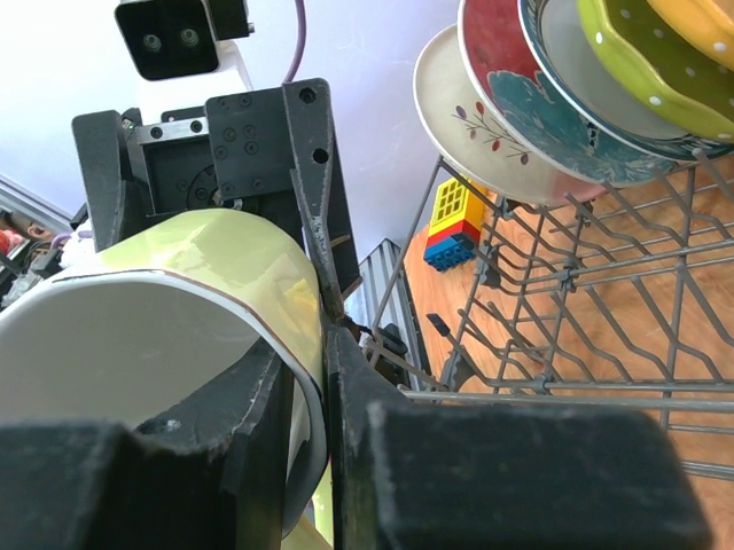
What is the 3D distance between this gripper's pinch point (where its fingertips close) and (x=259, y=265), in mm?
31

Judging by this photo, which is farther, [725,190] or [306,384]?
[725,190]

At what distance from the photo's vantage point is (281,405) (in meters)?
0.111

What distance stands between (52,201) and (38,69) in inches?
8.18

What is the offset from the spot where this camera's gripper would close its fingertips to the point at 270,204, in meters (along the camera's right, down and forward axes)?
(-0.032, -0.053, 0.096)

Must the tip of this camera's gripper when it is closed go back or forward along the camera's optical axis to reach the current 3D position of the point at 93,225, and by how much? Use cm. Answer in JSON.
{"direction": "forward", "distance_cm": 4.9}

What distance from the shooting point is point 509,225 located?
55.9 centimetres

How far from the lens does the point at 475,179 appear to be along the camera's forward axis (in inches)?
16.22

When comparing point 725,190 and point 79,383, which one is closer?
point 79,383

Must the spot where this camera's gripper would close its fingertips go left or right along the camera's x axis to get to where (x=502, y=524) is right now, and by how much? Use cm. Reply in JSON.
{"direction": "right", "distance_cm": 2.5}

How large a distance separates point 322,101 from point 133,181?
0.097m

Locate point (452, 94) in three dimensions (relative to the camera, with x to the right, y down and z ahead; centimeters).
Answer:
(7.5, -15.9, 43.9)

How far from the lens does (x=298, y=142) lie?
0.715 ft

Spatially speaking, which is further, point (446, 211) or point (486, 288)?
point (446, 211)

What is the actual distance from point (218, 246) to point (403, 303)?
1.895 ft

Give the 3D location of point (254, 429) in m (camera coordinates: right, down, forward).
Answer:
(-0.017, 0.024, 0.075)

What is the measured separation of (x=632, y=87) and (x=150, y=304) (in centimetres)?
31.0

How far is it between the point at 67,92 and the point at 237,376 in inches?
29.56

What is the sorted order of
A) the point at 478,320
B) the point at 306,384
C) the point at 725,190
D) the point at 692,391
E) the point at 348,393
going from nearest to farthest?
the point at 348,393 → the point at 306,384 → the point at 692,391 → the point at 725,190 → the point at 478,320

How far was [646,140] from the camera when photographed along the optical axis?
350 mm

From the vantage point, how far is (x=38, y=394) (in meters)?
0.115

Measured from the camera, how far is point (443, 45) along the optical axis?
45.1cm

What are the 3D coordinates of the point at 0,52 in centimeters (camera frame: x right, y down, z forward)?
(-50.1, -30.6, 63.0)

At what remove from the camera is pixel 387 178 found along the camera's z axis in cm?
77.6

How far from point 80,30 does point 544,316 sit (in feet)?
2.206

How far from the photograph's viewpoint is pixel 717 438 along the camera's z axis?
318 mm

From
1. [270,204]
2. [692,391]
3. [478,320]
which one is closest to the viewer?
[270,204]
